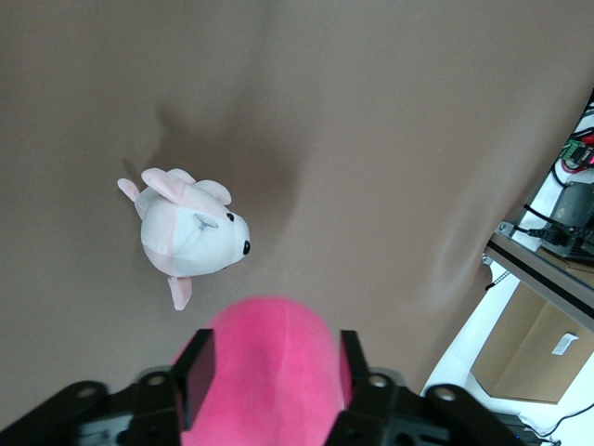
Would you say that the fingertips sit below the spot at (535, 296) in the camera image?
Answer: Yes
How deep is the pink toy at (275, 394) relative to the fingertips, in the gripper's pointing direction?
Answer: 1.1 cm
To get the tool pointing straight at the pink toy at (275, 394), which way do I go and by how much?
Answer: Left by 0.2 cm, down by 2.1 cm
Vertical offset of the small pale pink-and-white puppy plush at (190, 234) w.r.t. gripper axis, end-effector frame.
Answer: Up by 3.9 cm
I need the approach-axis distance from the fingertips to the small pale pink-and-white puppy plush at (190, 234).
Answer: 18.4 cm
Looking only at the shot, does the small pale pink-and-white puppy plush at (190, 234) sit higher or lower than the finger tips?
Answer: Higher
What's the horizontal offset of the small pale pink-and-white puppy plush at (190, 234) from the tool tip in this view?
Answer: Left by 9.4 cm
